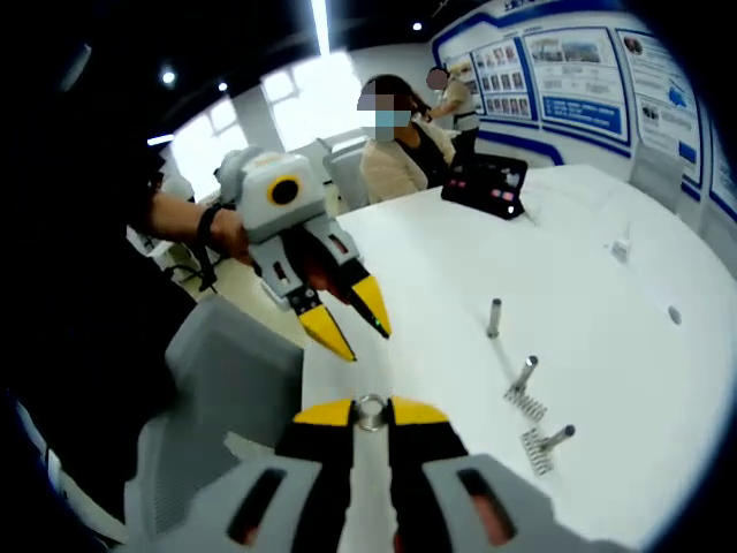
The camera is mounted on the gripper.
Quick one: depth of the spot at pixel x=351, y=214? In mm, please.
Approximately 685 millimeters
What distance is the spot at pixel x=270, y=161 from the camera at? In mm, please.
Approximately 157 millimeters
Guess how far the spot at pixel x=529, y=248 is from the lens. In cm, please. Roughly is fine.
Approximately 37 centimeters
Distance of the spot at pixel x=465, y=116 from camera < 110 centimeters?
Nope
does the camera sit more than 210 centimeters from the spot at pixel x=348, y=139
Yep
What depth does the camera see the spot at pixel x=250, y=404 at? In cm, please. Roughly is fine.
Approximately 26 centimeters
